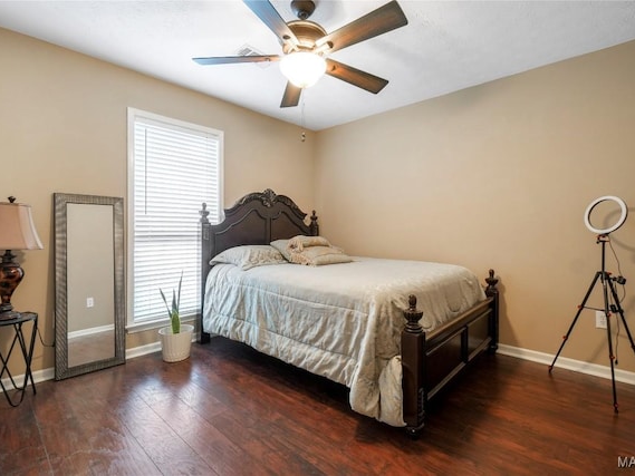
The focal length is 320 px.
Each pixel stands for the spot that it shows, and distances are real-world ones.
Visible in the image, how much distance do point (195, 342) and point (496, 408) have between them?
2.85 meters

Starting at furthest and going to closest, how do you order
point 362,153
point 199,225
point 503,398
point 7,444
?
point 362,153
point 199,225
point 503,398
point 7,444

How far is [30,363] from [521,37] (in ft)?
14.6

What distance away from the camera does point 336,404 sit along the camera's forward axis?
2.22 m

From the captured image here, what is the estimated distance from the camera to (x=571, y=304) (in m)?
2.66

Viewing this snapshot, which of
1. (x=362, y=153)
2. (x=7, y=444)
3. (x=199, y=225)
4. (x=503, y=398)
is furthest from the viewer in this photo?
(x=362, y=153)

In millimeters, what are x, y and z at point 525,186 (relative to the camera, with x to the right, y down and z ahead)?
(1931, -477, 2894)

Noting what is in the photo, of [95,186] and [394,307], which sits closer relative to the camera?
[394,307]

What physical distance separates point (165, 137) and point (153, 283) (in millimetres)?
1481

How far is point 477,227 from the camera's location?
3.21 meters

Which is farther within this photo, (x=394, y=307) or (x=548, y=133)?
(x=548, y=133)

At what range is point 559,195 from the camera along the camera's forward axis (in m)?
2.70

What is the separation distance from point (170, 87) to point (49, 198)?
60.8 inches

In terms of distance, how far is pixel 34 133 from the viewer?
2.61m

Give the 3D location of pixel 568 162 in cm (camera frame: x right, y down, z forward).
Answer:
(216, -65, 266)

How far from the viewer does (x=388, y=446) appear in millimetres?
1767

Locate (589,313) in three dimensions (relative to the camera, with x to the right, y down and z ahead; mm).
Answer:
(2286, 637, 2588)

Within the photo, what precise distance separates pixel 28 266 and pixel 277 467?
2.43 meters

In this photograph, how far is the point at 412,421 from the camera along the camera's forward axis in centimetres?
179

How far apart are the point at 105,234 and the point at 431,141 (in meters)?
3.37

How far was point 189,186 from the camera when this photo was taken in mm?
3516

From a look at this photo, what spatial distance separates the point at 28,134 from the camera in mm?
2591

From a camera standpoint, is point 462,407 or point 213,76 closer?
point 462,407
